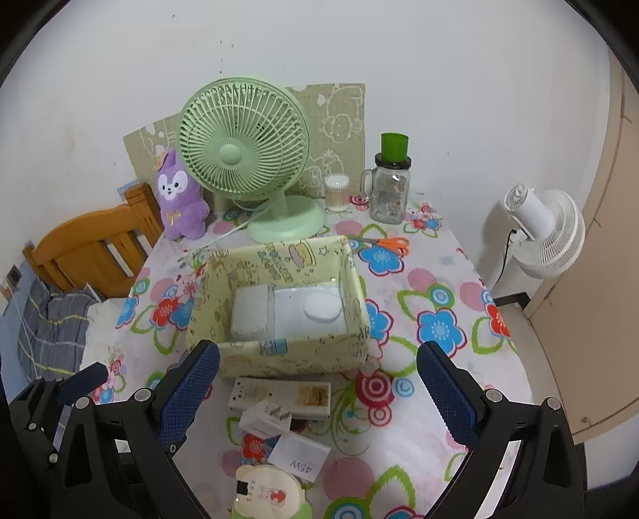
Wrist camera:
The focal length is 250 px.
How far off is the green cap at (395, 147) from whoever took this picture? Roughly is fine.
Roughly 38 cm.
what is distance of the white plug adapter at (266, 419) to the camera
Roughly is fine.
I'd say 21 cm.
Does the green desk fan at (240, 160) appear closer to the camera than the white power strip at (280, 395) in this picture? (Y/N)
N
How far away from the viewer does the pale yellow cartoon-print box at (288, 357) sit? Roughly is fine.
24 cm.
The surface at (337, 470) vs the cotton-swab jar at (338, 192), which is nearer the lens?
The surface at (337, 470) sits closer.
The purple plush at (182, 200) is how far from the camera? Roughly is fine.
Somewhere near 46 cm.
